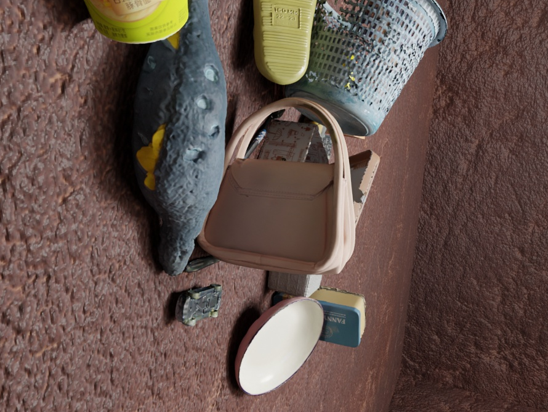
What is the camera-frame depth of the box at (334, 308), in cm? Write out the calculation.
Edges: (272, 300), (365, 323)
Actual size across the line of sight ~ 17.9 cm
Size in the image = sqrt((365 - 272)**2 + (323 - 300)**2) = 96 px
Focal length ~ 560 px
Depth = focal length * actual size / size in the image = 560 * 17.9 / 96 = 104.4 cm
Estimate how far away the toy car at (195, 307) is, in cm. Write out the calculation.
Edges: (176, 304), (220, 304)
Actual size across the line of sight ~ 5.7 cm
Size in the image = 220 - 176 = 44 px
Depth = focal length * actual size / size in the image = 560 * 5.7 / 44 = 72.5 cm
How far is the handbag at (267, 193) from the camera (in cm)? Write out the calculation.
Edges: (285, 97), (284, 273)
Actual size across the line of sight ~ 23.0 cm
Size in the image = sqrt((285 - 284)**2 + (273 - 97)**2) = 176 px
Depth = focal length * actual size / size in the image = 560 * 23.0 / 176 = 73.2 cm
